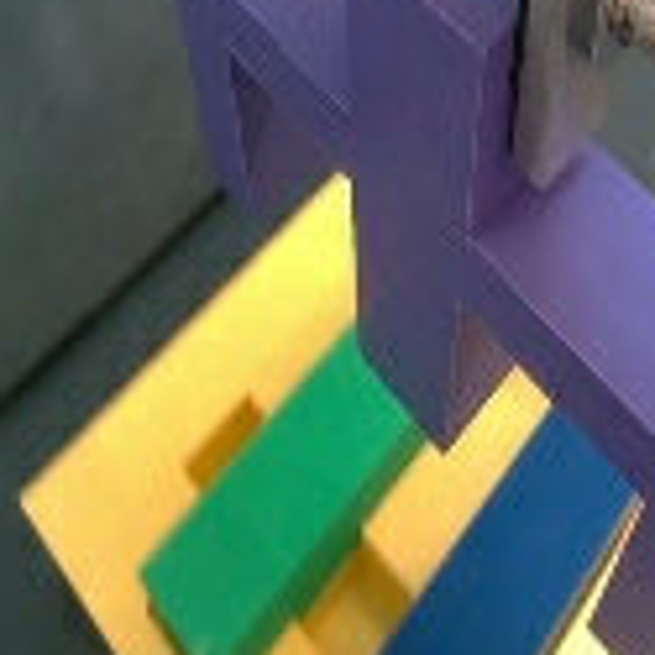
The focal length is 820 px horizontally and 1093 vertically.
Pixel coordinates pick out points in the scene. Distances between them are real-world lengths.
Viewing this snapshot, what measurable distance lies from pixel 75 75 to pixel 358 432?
8.15 inches

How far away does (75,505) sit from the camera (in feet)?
1.05

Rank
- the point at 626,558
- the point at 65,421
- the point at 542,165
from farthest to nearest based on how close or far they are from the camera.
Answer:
the point at 65,421 > the point at 626,558 > the point at 542,165

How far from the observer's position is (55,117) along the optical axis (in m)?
0.40

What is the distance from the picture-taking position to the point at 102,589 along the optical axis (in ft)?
1.01

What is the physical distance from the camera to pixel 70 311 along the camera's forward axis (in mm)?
410

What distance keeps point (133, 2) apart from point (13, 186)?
0.09m

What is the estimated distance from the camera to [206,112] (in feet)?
0.72

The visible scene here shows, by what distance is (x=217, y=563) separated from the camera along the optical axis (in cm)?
27.6

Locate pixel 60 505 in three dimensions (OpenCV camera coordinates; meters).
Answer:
(-0.097, 0.048, 0.321)

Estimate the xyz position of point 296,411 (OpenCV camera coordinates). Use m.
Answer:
(-0.010, 0.022, 0.299)

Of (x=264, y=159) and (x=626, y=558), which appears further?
(x=264, y=159)

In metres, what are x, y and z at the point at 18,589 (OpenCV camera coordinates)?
(-0.127, 0.081, 0.367)

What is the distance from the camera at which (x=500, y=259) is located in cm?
14.2

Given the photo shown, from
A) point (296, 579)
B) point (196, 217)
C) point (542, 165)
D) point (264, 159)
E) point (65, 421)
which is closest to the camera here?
point (542, 165)

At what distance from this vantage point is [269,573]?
27.3cm

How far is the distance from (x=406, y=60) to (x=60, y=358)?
0.32m

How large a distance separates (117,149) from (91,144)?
0.041ft

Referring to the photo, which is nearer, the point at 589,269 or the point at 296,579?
the point at 589,269

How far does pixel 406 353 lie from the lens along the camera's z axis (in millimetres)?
189

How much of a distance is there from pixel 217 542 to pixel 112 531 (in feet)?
0.18

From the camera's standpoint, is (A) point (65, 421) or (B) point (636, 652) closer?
(B) point (636, 652)
